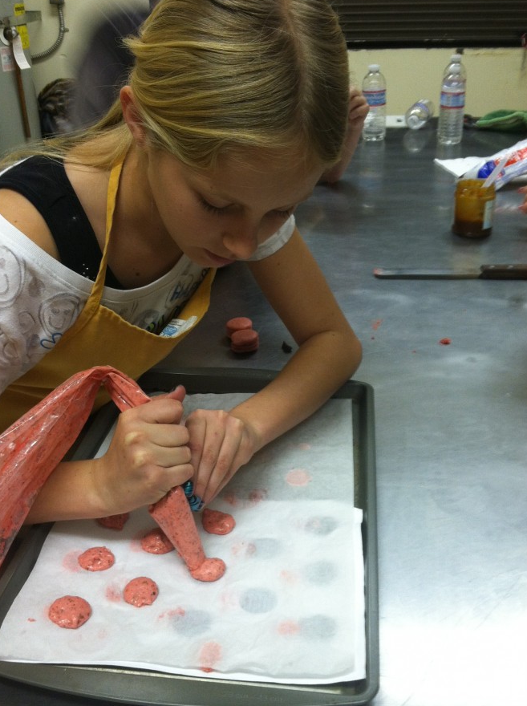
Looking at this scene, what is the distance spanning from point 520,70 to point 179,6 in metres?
2.96

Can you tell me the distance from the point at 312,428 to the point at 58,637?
45cm

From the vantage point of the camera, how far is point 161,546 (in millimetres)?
795

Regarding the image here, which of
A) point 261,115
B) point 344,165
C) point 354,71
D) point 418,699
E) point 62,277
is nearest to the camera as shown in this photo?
point 418,699

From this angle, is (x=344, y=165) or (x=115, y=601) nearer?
(x=115, y=601)

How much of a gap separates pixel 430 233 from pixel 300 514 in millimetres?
939

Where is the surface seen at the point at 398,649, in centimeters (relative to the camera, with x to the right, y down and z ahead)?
(12, 27, 67)

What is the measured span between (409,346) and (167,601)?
0.62 m

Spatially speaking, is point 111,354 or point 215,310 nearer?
point 111,354

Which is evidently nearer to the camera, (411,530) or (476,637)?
(476,637)

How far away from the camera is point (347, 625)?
68cm

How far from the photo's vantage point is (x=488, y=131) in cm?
232

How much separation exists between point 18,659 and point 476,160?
5.52 ft

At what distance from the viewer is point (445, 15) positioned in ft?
10.8

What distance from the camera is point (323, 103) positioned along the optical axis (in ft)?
2.66

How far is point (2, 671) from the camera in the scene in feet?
2.05

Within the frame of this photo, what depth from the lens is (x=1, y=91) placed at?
3.44 metres

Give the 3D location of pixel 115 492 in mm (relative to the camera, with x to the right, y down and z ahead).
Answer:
(-161, 152, 788)

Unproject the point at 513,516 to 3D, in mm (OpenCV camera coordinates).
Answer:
(278, 181, 817)

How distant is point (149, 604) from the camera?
0.72 m

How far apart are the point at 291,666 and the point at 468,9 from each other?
3.29m

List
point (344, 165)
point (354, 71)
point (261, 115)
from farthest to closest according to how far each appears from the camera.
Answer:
point (354, 71) > point (344, 165) > point (261, 115)

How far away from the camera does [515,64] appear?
10.9 ft
